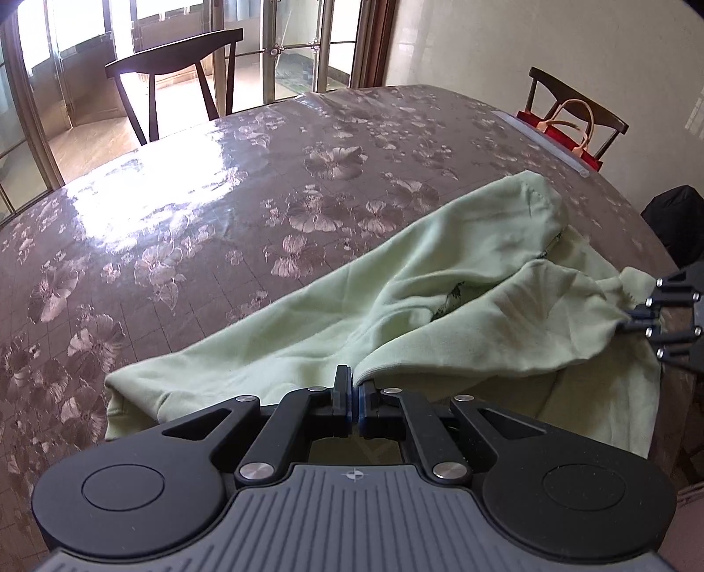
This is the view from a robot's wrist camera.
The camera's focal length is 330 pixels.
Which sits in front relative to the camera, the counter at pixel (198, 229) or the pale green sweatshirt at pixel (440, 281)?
The pale green sweatshirt is in front.
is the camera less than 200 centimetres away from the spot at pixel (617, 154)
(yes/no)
Yes.
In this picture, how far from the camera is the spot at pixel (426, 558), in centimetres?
The camera is 4.0 centimetres from the spot at pixel (426, 558).
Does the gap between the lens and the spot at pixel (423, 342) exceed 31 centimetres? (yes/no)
No.
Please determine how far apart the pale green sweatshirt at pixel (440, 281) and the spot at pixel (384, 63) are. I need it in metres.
Just about 2.666 metres.
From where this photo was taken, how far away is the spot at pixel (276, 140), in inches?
18.5 inches from the camera.
